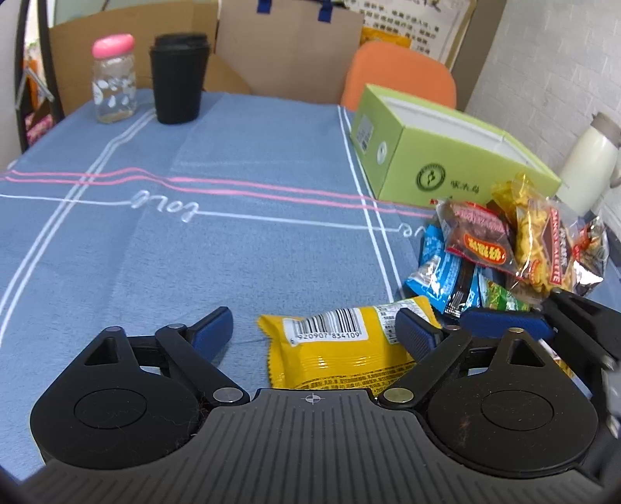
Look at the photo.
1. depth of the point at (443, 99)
That's 74.0 cm.
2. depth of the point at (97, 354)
That's 7.0 cm.
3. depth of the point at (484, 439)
That's 4.2 cm.
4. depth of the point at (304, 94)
That's 80.5 cm.
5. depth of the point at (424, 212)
That's 31.3 cm.
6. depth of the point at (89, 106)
That's 36.0 cm.
